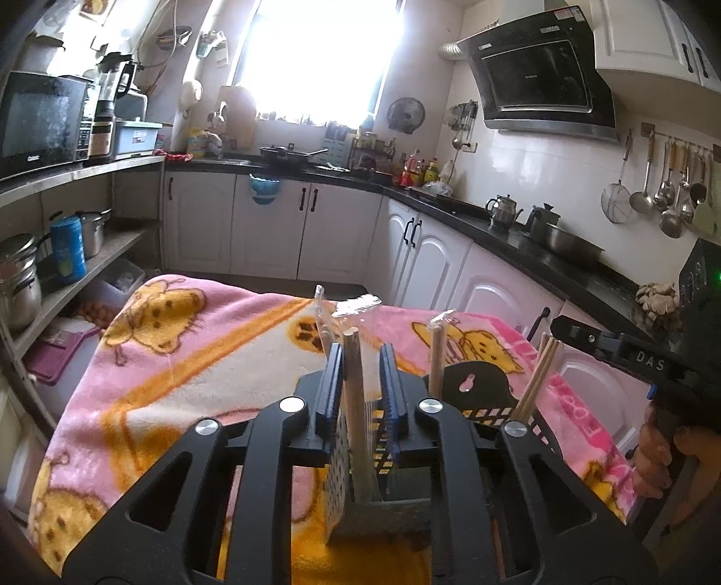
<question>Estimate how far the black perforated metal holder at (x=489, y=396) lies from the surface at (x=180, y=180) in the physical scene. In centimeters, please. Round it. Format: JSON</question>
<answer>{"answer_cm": 158}</answer>
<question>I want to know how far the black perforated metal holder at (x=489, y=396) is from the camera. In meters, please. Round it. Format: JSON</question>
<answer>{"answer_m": 0.19}</answer>
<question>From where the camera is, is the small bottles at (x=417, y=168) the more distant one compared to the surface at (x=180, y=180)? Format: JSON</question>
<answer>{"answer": true}</answer>
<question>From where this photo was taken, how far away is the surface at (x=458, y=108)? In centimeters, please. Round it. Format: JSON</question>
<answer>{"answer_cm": 166}</answer>
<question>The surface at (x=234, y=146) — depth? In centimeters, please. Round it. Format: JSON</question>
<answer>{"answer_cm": 159}</answer>
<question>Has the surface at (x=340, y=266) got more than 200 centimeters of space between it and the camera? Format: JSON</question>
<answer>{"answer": false}</answer>
